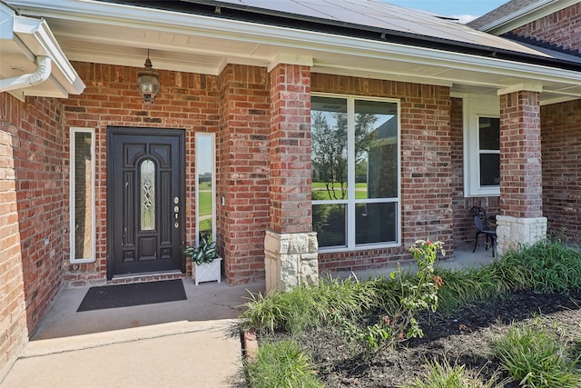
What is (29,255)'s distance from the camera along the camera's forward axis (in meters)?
3.56

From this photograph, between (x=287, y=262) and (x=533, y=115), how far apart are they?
453cm

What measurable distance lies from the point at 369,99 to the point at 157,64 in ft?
10.6

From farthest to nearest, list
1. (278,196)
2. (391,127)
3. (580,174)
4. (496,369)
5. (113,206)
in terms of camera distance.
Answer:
(580,174) → (391,127) → (113,206) → (278,196) → (496,369)

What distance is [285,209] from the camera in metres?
4.10

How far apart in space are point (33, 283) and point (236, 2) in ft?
11.4

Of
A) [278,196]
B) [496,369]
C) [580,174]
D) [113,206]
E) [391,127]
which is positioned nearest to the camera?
[496,369]

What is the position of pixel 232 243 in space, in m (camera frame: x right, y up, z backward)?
(-0.79, -0.67, -5.00)

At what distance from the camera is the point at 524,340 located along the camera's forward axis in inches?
113

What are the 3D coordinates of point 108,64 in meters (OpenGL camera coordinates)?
(-2.46, 1.74, -4.93)

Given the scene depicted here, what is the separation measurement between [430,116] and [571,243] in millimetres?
4263

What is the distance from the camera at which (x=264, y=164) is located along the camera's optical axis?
5.18m

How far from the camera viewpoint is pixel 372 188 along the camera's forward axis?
5945 millimetres

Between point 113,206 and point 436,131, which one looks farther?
point 436,131

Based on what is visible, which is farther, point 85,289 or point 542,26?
point 542,26

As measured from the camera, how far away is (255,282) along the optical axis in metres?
5.14

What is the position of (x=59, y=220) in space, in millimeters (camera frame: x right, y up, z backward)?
(-2971, -339, -4691)

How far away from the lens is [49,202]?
167 inches

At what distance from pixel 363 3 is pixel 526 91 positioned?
311 cm

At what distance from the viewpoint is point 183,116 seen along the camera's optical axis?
5316mm

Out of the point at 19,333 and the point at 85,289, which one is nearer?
the point at 19,333

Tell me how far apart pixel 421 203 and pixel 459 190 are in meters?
1.51

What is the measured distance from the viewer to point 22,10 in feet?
9.67
